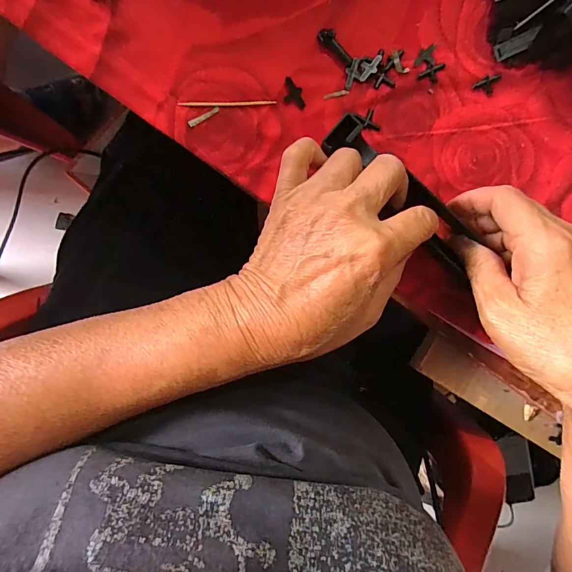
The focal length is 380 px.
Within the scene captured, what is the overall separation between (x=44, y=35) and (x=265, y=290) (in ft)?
0.681

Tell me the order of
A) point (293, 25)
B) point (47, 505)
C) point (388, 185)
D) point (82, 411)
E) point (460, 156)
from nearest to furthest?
point (47, 505) → point (82, 411) → point (388, 185) → point (293, 25) → point (460, 156)

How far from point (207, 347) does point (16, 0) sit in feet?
0.779

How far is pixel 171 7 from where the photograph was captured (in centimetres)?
24.4

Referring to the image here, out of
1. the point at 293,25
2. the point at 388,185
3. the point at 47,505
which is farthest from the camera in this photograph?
the point at 293,25

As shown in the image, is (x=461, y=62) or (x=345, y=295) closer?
(x=345, y=295)

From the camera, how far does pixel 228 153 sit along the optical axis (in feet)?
0.834

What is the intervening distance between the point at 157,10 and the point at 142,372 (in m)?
0.224

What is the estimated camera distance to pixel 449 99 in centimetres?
27.1

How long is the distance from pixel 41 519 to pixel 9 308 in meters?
0.229

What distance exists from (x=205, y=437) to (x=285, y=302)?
89 millimetres

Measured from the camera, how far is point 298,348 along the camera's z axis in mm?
208

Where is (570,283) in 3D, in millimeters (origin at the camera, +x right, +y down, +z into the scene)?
(144, -1, 195)

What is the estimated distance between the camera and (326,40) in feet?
0.841

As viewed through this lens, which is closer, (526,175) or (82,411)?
(82,411)

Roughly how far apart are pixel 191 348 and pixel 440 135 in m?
0.225

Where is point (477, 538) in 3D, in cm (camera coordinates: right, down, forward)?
(15.9, 20.9, 31.7)

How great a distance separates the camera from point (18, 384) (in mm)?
181

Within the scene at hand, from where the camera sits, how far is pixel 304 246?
0.676ft

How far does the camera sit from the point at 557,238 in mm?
199

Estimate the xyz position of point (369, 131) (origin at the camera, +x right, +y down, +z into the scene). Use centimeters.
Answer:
(5.8, -10.7, 26.8)

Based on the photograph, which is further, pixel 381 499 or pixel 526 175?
pixel 526 175

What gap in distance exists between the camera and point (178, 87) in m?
0.249
